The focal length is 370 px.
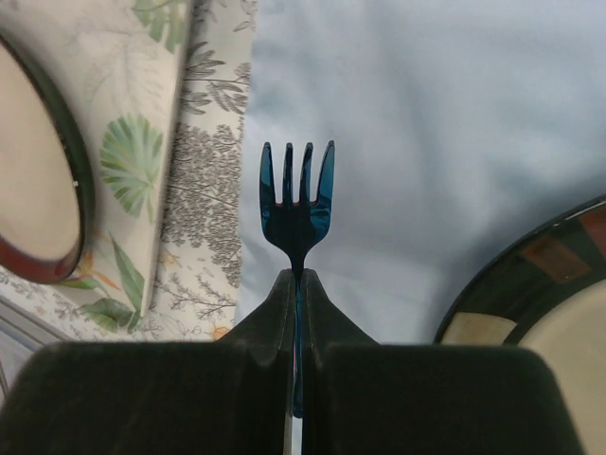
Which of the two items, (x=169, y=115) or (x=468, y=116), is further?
(x=169, y=115)

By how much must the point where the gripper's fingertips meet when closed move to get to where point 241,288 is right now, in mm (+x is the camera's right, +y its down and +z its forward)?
(-37, 16, 81)

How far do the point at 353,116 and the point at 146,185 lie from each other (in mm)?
142

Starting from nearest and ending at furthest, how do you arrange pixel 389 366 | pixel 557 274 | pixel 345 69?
pixel 389 366 < pixel 557 274 < pixel 345 69

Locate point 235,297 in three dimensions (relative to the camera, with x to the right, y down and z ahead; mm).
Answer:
(-45, 43, 246)

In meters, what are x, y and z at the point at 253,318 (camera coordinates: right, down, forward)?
(-0.013, 0.022, 0.094)

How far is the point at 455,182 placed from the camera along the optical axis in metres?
0.160

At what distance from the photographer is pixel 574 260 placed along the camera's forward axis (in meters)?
0.134

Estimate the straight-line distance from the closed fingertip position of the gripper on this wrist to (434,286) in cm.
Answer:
7.2

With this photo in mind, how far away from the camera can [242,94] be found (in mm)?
190

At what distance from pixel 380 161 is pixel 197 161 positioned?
4.28 inches

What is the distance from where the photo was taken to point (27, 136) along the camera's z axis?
0.253 m

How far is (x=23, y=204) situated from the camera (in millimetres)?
288

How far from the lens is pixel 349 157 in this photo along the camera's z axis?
176 mm

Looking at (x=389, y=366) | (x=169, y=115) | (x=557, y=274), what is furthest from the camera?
(x=169, y=115)

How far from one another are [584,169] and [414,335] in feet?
0.346

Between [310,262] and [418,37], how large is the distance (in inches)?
4.72

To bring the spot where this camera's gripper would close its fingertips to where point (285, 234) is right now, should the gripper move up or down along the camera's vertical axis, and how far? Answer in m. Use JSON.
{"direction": "up", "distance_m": 0.018}

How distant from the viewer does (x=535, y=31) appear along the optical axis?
13.1 centimetres

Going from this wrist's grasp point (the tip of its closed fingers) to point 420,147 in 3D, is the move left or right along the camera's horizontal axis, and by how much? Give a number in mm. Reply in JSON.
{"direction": "right", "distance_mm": 52}

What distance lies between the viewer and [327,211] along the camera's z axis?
0.130 m

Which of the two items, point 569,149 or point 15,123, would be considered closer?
point 569,149

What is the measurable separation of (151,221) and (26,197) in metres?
0.118

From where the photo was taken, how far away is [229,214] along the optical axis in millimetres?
222

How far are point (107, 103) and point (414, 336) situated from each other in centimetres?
22.2

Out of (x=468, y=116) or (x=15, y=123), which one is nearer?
(x=468, y=116)

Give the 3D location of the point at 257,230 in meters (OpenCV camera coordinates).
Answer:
(-0.026, 0.000, 0.211)
